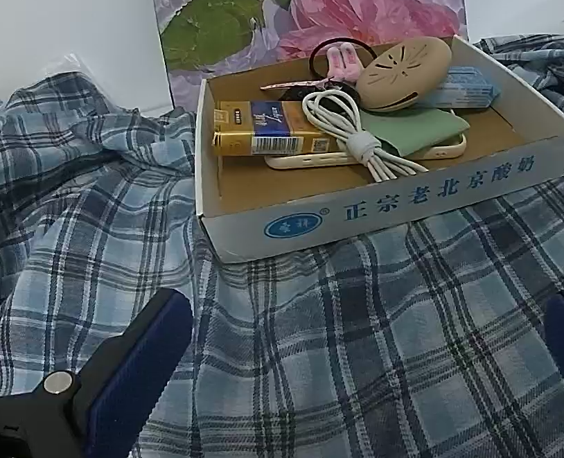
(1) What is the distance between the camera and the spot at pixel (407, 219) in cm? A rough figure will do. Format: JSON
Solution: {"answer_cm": 24}
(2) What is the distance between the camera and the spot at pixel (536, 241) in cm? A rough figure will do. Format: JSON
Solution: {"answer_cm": 21}
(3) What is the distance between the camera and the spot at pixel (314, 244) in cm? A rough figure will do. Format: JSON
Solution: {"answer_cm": 24}
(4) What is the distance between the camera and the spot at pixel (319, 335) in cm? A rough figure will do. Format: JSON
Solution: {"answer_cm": 19}
